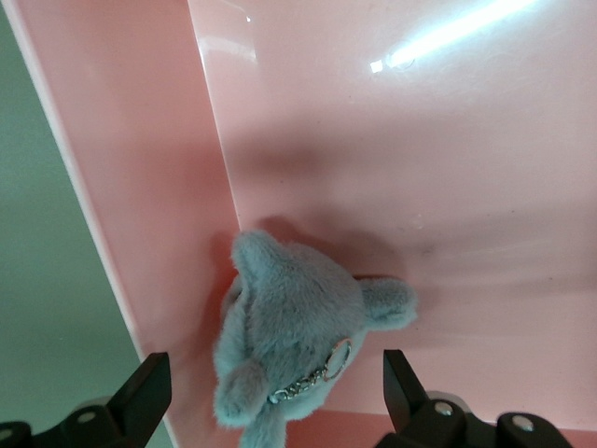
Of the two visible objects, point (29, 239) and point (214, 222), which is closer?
point (214, 222)

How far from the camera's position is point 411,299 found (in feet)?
0.67

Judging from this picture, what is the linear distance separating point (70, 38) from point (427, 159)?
0.17 metres

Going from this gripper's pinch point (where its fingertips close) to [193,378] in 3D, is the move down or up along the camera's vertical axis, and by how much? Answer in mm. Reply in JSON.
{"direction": "down", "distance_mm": 21}

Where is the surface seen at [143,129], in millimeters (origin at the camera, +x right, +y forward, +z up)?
(-71, 162, 43)

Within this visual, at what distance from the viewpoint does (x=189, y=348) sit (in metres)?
0.19

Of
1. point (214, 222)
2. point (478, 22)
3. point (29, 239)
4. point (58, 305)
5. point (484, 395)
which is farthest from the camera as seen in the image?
point (58, 305)

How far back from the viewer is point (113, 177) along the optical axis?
145 millimetres

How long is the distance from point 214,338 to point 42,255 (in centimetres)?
18.2

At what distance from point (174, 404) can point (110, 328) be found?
0.16m

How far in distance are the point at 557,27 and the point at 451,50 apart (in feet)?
0.14

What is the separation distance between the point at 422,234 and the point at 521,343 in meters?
0.09

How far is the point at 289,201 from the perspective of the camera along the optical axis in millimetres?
220

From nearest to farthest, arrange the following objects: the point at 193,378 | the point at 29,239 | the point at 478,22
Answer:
1. the point at 478,22
2. the point at 193,378
3. the point at 29,239

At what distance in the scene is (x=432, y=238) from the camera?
20.6 cm

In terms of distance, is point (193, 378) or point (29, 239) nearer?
point (193, 378)

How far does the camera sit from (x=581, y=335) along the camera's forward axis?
0.20m

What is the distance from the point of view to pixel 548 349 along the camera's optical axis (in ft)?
0.70

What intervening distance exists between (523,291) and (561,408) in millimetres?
90

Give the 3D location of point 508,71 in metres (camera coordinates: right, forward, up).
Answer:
(0.098, 0.168, 0.072)

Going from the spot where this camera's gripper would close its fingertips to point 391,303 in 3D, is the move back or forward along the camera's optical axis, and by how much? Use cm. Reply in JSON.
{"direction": "forward", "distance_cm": 3.6}

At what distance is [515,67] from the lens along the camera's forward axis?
16.6 cm

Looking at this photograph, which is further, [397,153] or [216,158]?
[216,158]

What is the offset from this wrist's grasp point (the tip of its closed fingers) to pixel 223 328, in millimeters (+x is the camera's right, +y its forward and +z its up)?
(-28, 16, 8)

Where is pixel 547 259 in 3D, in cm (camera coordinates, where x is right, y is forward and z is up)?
(13.4, 19.4, -1.9)

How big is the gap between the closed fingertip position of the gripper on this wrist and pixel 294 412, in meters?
0.03

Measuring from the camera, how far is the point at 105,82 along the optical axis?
144 mm
